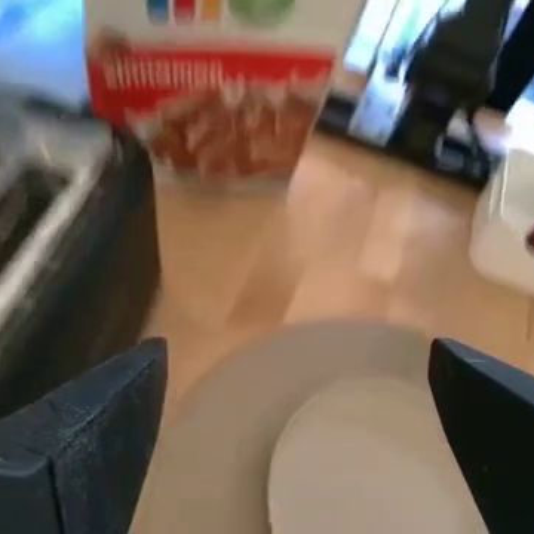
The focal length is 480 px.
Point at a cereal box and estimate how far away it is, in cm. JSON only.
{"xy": [209, 68], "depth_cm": 39.5}
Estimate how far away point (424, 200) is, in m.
0.574
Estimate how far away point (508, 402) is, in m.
0.078
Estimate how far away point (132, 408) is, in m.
0.084
